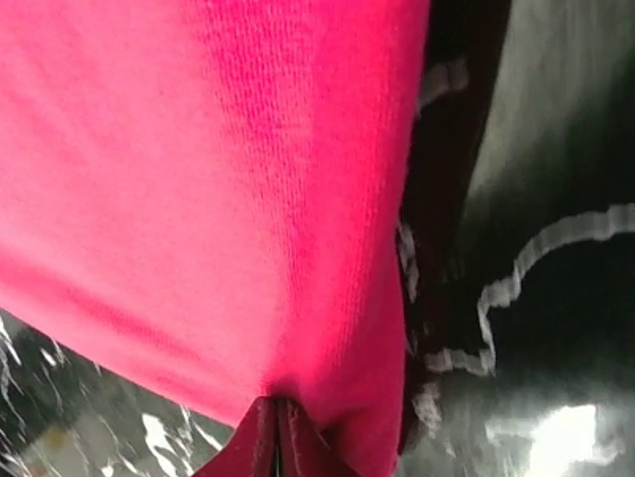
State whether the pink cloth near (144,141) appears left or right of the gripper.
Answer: left
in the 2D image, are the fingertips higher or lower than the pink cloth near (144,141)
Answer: lower
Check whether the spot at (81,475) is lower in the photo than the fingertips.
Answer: yes
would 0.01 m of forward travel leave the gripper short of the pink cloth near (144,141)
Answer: yes
